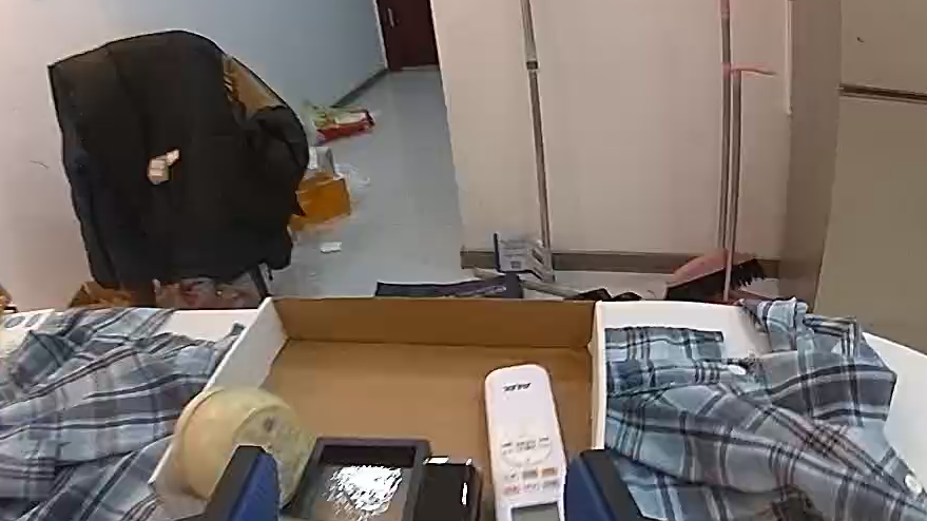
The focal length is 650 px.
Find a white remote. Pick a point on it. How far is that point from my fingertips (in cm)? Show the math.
Where the fingertips would meet: at (420, 472), depth ≈ 12.9 cm
White remote: at (524, 440), depth ≈ 35.6 cm
Forward = object depth − fingertip depth = 35.6 − 12.9 = 22.7 cm
Right of the fingertips ≈ 6.1 cm
Down from the fingertips ≈ 4.6 cm
Straight-line distance = √(forward² + right² + down²) = √(22.7² + 6.1² + 4.6²) = 24.0 cm
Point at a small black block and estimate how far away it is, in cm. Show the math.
Location: (452, 495)
Opposite edges: (415, 494), (481, 498)
Size in pixels = √((481 − 415)² + (498 − 494)²) = 66 px
Real size ≈ 3.3 cm
Distance = focal length × real size ÷ size in pixels = 650 × 3.3 ÷ 66 = 32.5 cm
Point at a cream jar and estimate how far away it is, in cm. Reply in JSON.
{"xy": [245, 429], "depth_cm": 32.6}
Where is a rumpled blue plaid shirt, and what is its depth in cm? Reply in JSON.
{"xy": [788, 498], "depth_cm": 29.1}
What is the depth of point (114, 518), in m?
0.367
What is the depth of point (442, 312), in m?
0.444
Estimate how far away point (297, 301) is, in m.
0.471
